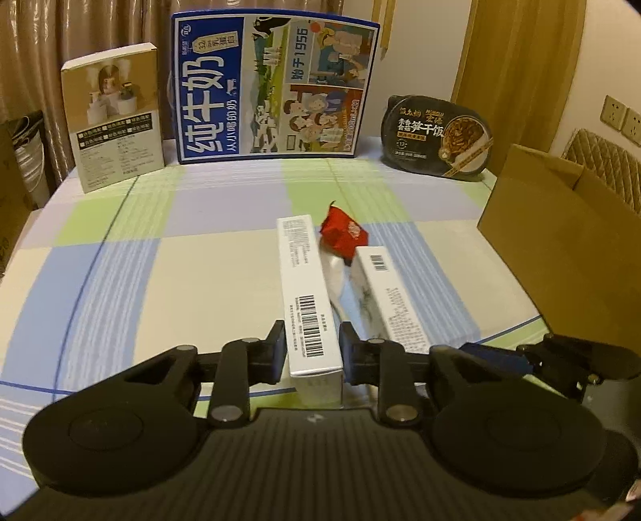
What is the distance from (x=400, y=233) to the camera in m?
0.326

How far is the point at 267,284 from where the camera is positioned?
250mm

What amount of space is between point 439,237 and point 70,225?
441 mm

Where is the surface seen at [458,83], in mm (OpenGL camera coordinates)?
(303, 366, -511)

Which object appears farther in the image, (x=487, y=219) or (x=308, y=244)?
(x=487, y=219)

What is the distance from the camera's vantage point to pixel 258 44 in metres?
0.301

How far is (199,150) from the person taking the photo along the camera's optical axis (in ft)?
1.251

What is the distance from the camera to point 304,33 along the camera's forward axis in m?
0.305

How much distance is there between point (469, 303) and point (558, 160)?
252mm

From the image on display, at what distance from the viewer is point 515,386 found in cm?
6.0

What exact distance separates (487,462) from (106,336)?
24.6 cm

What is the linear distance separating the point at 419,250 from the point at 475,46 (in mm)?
509

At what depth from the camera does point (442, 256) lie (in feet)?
0.999

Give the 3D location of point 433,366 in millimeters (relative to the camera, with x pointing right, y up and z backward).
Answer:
(38, -36, -87)

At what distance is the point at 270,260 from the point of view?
0.272 m

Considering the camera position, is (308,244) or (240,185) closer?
(308,244)

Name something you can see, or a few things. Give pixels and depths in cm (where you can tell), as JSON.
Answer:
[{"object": "black instant rice bowl", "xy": [437, 138], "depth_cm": 42.1}, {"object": "red snack packet", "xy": [345, 235], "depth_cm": 25.7}, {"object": "open cardboard box", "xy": [561, 245], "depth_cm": 22.1}, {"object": "blue milk carton box", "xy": [273, 84], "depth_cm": 34.6}, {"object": "smaller white box", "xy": [391, 297], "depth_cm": 20.5}, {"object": "tall white medicine box", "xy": [307, 297]}]

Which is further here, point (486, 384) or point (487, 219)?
point (487, 219)
